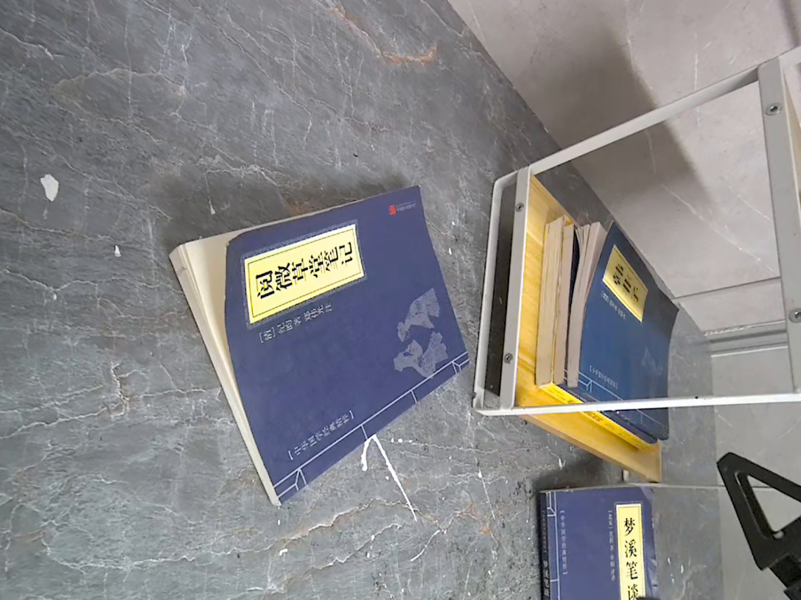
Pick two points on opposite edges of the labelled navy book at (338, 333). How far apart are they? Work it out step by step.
True size: about 12.9 cm
Edge pixels: (292, 218), (378, 431)
Apparent size = sqrt((378 - 292)^2 + (431 - 218)^2) = 230 px
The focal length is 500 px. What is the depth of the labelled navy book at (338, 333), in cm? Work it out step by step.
Distance = focal length * true size / apparent size = 500 * 12.9 / 230 = 28.0 cm
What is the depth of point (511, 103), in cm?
50.0
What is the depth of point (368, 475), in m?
0.309
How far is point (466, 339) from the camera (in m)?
0.395
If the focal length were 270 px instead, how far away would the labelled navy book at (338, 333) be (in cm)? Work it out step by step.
Distance = focal length * true size / apparent size = 270 * 12.9 / 230 = 15.1 cm
